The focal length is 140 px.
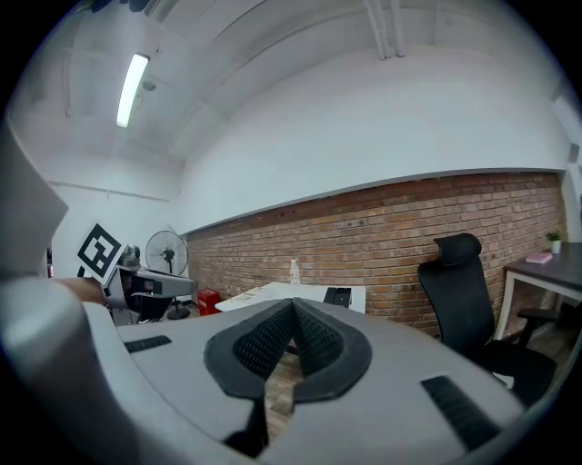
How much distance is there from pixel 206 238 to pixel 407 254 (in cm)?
246.3

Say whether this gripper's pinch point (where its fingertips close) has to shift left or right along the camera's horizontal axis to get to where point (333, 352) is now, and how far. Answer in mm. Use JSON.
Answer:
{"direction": "right", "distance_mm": 30}

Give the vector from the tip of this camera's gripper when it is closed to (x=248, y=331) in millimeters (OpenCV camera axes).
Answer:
(-16, 0, -45)

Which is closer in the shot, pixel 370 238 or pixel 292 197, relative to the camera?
pixel 370 238

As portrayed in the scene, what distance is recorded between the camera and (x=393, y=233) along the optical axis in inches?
31.36

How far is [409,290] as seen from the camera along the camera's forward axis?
0.71m

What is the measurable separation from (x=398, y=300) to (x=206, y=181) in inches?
103.31

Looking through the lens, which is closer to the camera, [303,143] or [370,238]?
[370,238]

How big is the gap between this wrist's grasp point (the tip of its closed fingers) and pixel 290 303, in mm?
9

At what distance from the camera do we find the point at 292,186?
1054mm

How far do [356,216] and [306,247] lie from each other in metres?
0.46

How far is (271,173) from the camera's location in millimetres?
1173

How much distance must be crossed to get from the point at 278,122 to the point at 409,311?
197.4 cm

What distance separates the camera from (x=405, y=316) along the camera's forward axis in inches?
27.48

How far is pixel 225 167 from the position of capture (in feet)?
5.20

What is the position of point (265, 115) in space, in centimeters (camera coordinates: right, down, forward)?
(-31.2, -135.0, 130.3)

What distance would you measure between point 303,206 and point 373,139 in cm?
73.7

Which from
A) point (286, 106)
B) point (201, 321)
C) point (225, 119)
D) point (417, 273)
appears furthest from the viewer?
point (225, 119)

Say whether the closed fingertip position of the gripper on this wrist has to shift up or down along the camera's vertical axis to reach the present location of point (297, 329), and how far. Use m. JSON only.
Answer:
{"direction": "down", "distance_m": 0.023}

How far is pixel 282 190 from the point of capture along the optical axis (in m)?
1.10

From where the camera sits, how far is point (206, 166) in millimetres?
1908

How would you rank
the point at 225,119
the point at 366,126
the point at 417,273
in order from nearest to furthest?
the point at 417,273 → the point at 366,126 → the point at 225,119

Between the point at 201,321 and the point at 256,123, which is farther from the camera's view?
the point at 256,123

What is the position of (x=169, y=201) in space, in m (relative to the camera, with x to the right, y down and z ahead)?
(-2.644, -0.664, 2.361)

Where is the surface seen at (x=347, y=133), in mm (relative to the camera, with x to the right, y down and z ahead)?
(411, -728, 843)

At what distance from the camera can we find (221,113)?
1692 millimetres

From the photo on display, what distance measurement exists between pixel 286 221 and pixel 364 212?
647 millimetres
